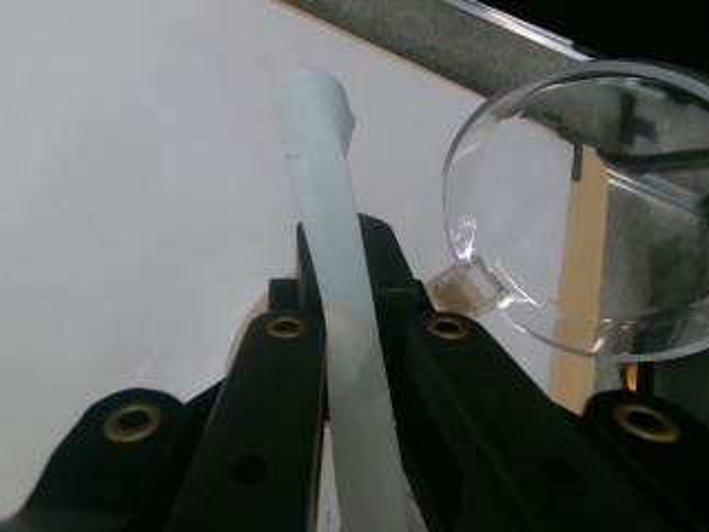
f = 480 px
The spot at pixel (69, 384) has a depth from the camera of 8.0 inches.
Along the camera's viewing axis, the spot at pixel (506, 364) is 2.9 inches out.
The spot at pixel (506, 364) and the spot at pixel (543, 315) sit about 3.4 inches from each other.
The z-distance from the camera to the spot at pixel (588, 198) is 14.2 inches.
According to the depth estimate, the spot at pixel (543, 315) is 6.0 inches from the camera.
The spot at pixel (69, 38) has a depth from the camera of 10.2 inches.
